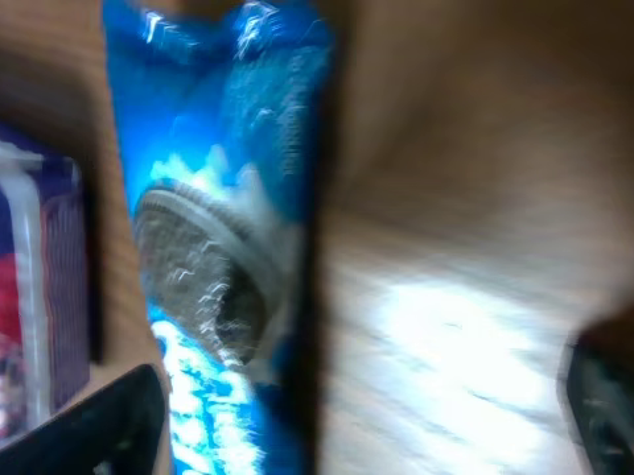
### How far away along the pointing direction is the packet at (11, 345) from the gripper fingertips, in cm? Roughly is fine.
5 centimetres

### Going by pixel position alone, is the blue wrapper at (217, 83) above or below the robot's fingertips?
above

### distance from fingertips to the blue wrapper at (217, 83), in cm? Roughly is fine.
7 centimetres

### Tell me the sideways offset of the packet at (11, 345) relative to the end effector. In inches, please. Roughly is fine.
5 inches to the left

